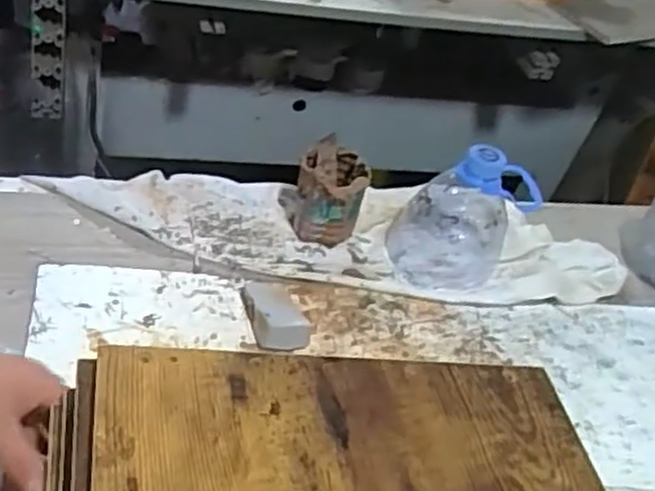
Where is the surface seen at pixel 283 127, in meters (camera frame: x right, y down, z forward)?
(-0.113, -0.281, 1.806)

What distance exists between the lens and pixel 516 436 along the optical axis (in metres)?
0.455

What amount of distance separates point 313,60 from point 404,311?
42.68 inches

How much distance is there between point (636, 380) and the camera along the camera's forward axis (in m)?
0.707

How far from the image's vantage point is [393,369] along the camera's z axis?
466 millimetres

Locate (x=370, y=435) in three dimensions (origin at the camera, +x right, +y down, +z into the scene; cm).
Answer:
(2.0, 10.4, 42.5)

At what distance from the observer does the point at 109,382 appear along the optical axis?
1.312 feet

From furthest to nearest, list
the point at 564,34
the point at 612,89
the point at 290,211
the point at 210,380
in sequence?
the point at 612,89
the point at 564,34
the point at 290,211
the point at 210,380

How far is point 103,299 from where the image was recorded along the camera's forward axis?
23.84 inches

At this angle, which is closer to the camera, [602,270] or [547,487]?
[547,487]

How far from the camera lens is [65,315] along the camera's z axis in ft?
1.917

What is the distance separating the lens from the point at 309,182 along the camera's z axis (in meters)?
0.691

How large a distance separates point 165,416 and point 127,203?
13.24 inches

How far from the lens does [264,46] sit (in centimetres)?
164.9

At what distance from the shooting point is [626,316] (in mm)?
768

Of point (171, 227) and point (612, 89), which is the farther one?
point (612, 89)

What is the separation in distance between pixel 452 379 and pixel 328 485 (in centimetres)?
11.6

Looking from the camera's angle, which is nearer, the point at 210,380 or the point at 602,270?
the point at 210,380

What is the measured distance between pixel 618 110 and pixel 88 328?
1.698 m

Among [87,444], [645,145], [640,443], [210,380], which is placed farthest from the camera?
[645,145]

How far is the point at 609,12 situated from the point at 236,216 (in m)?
1.041

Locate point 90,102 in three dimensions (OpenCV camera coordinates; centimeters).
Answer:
(-45.4, -27.3, 138.9)

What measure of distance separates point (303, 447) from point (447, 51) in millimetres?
1431
